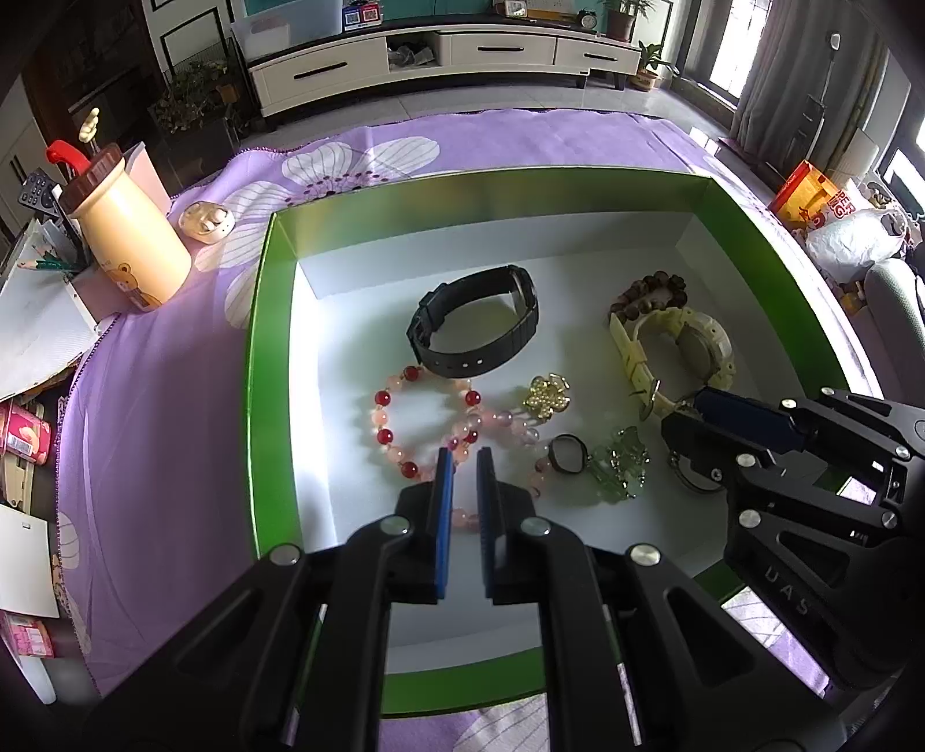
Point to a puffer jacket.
This image doesn't seem to have a puffer jacket in it.

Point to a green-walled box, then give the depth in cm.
(263,371), 11.9 centimetres

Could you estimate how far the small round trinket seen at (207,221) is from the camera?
Roughly 23.7 centimetres.

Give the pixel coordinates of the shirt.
I can't find the shirt in this picture.

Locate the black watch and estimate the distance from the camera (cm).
(474,327), 20.2 centimetres

